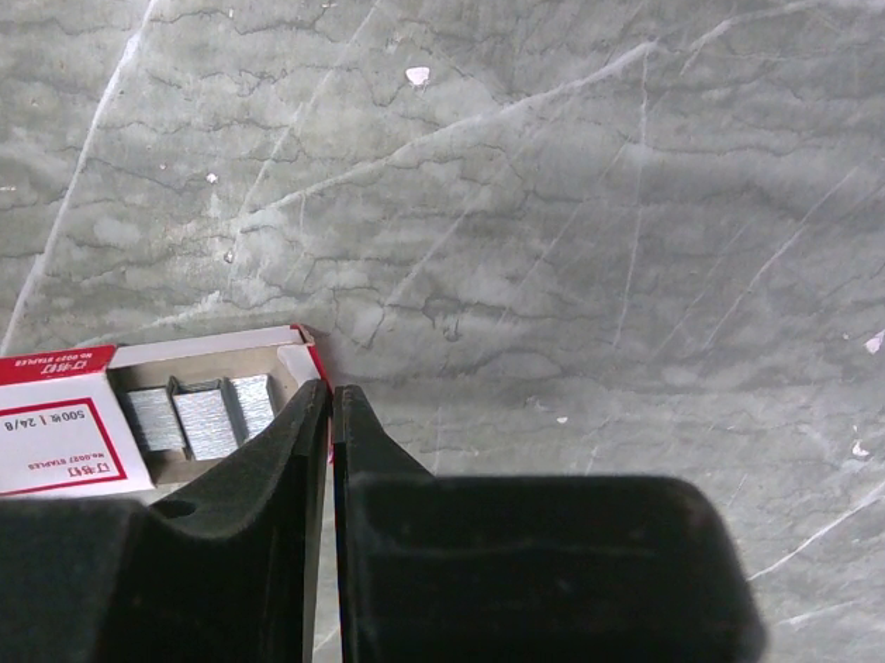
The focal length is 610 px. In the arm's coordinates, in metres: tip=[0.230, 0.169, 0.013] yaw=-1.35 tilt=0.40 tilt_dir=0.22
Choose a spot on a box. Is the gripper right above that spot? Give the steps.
Box: pixel (6, 427)
Spot straight below the gripper: (332, 381)
Offset right in the image ≈ -0.078 m
Offset up in the image ≈ -0.004 m
Image right, in the arm's axes = (cos(yaw), sin(yaw)) = (cos(-1.35), sin(-1.35)) = (0.219, -0.976)
Image up, in the arm's axes = (-sin(yaw), cos(yaw)) = (0.976, 0.219)
Move = offset right × image right + offset up × image up = -0.078 × (0.219, -0.976) + (-0.004) × (0.976, 0.219) = (-0.021, 0.075) m
Target = tip + move = (0.230, 0.169) + (-0.021, 0.075) = (0.209, 0.244) m
Length of the move = √((-0.021)² + 0.075²) = 0.078 m
Lined up (within 0.02 m)? 0.078 ≥ 0.02, so no
